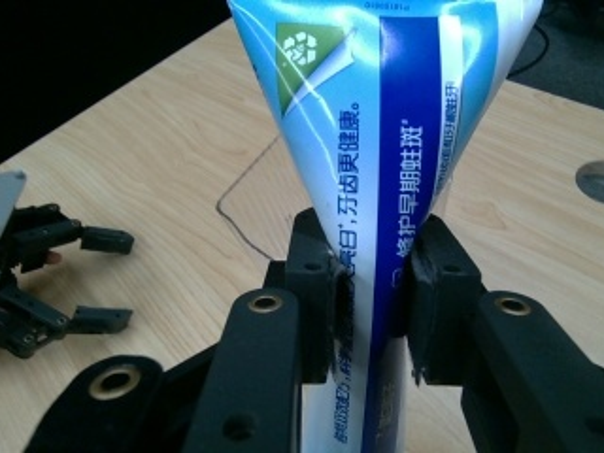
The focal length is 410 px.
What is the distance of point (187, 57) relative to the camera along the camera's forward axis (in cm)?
57.7

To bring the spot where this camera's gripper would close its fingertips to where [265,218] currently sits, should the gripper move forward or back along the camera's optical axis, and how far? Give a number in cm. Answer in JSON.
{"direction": "forward", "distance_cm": 17.2}

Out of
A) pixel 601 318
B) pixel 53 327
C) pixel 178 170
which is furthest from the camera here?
pixel 178 170

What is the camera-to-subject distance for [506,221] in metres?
0.320

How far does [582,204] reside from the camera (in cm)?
31.5

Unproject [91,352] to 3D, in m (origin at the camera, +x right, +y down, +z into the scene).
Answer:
(-0.163, 0.098, 0.329)

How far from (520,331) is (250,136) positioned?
41.0 centimetres

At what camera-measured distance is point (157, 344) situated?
1.051 ft

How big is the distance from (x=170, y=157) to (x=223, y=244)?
14.4 centimetres

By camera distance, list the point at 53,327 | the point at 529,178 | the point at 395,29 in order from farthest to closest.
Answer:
1. the point at 529,178
2. the point at 53,327
3. the point at 395,29

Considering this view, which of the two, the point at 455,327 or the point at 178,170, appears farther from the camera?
the point at 178,170

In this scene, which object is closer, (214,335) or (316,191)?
(316,191)

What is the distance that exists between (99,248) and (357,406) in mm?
331

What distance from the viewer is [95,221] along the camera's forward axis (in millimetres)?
417

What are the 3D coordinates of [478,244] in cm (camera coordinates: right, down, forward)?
(13.9, 1.4, 31.3)

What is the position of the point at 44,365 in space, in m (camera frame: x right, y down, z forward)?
(-0.199, 0.108, 0.330)

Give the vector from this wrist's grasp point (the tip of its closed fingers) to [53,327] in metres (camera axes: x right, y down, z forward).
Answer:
(-0.186, 0.061, 0.180)

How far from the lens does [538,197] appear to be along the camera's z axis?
327 millimetres

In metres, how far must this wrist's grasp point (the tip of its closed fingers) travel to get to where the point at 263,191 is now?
0.168

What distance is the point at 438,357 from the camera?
0.255 feet

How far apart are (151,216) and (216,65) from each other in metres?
0.253

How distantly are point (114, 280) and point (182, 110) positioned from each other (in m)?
0.230

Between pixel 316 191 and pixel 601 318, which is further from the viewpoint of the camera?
pixel 601 318

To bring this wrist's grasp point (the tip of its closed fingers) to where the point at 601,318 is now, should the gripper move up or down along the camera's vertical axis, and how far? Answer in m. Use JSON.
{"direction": "down", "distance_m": 0.053}

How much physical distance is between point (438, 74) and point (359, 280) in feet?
0.139

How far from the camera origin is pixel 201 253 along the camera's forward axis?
0.364 metres

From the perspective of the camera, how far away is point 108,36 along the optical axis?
27.59 inches
